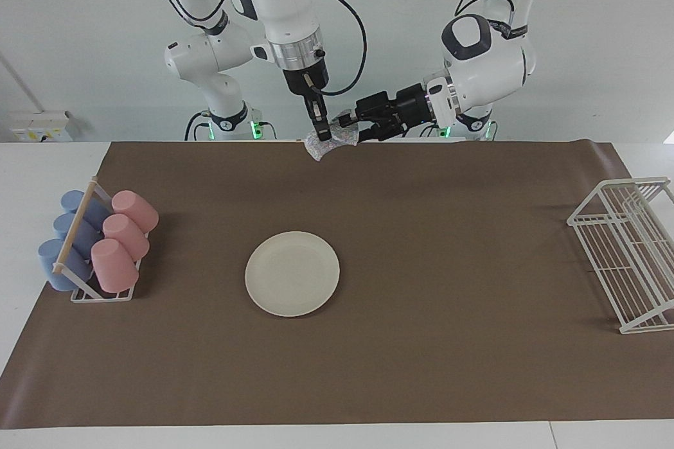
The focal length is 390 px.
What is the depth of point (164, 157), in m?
1.189
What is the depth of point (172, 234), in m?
1.030
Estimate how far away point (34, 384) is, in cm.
81.1
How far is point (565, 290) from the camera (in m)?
0.961
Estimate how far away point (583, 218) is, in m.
1.076
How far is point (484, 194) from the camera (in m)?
1.130
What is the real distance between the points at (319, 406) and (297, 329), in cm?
17.2
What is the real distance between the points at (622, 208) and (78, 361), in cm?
125.5
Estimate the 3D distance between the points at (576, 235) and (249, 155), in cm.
95.2
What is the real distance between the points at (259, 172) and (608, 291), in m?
0.968
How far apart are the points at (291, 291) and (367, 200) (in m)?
0.341
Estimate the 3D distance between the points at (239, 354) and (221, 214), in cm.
39.1
